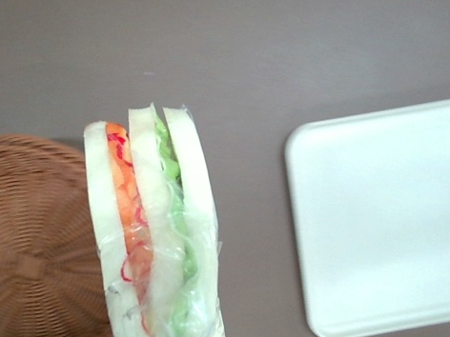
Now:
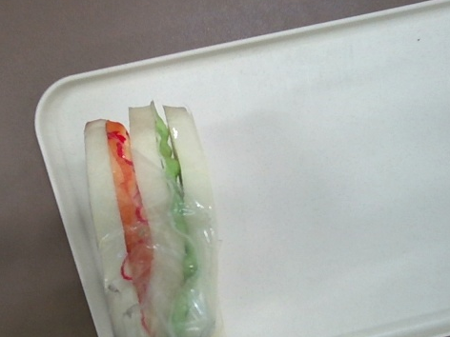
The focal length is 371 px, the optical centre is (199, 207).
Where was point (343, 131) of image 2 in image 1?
out of view
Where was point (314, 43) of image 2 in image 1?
out of view
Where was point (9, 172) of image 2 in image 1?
[259, 176]
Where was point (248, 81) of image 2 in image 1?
[413, 127]
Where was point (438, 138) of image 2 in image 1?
out of view
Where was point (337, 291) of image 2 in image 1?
out of view
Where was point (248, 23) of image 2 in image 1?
[415, 92]
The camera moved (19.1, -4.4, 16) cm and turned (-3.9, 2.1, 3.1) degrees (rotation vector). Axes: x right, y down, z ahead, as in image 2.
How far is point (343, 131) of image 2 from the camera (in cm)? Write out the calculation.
Match in image 1: out of view, so can't triangulate
Depth by eye ≈ 28.1 cm
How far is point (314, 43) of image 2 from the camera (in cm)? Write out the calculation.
Match in image 1: out of view, so can't triangulate
Depth by eye ≈ 26.6 cm
